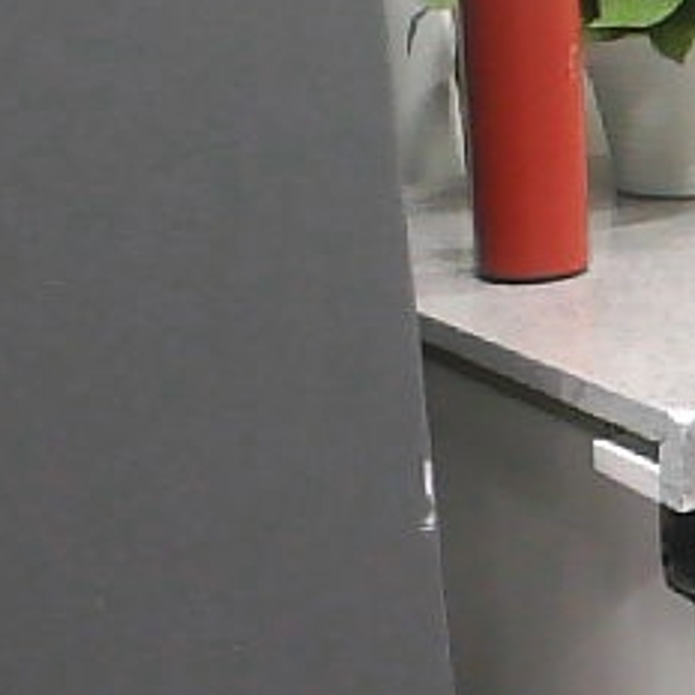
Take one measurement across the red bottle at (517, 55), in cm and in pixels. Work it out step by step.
Actual size ≈ 7.0 cm
Edge pixels: (461, 59), (578, 52)
Size in the image = √((578 − 461)² + (59 − 52)²) = 117 px
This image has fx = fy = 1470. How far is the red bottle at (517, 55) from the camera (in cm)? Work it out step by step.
Depth = focal length × actual size ÷ size in the image = 1470 × 7.0 ÷ 117 = 87.9 cm
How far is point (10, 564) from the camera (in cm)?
46.8
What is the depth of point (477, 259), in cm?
92.8
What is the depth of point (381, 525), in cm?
52.9
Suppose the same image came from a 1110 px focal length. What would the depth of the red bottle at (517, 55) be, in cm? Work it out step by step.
Depth = focal length × actual size ÷ size in the image = 1110 × 7.0 ÷ 117 = 66.4 cm
